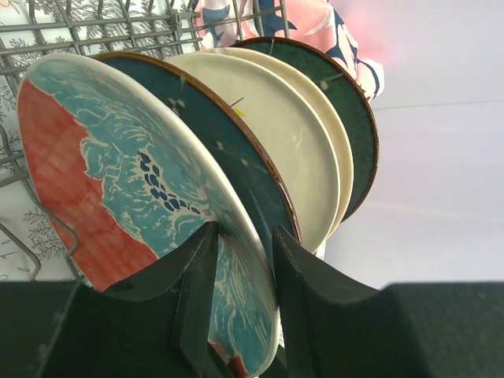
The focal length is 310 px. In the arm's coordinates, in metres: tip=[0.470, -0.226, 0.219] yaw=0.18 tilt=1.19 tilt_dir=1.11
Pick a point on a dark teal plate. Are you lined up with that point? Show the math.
Dark teal plate: at (342, 90)
Where the gripper would land if lowered vertically: (156, 218)
Offset right in the image ~ 0.144 m
Offset up in the image ~ 0.100 m
Image right, in the arm's axes = (cos(yaw), sin(yaw)) = (cos(0.18), sin(0.18)) = (0.984, 0.179)
Image up, in the arm's axes = (-sin(yaw), cos(yaw)) = (-0.179, 0.984)
Move = offset right * image right + offset up * image up = 0.144 * (0.984, 0.179) + 0.100 * (-0.179, 0.984) = (0.124, 0.124) m
Target = tip + move = (0.470, -0.226) + (0.124, 0.124) = (0.594, -0.102) m
Distance to move = sqrt(0.124**2 + 0.124**2) = 0.175 m
Lined up (within 0.02 m)? 0.175 >= 0.02, so no
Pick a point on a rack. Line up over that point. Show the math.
Rack: at (160, 29)
Where the gripper would land if lowered vertically: (156, 218)
Offset right in the image ~ 0.101 m
Offset up in the image ~ 0.183 m
Image right, in the arm's axes = (cos(yaw), sin(yaw)) = (cos(0.18), sin(0.18)) = (0.984, 0.179)
Image up, in the arm's axes = (-sin(yaw), cos(yaw)) = (-0.179, 0.984)
Move = offset right * image right + offset up * image up = 0.101 * (0.984, 0.179) + 0.183 * (-0.179, 0.984) = (0.067, 0.198) m
Target = tip + move = (0.470, -0.226) + (0.067, 0.198) = (0.537, -0.028) m
Distance to move = sqrt(0.067**2 + 0.198**2) = 0.209 m
Lined up already (within 0.02 m)? 0.209 >= 0.02, so no
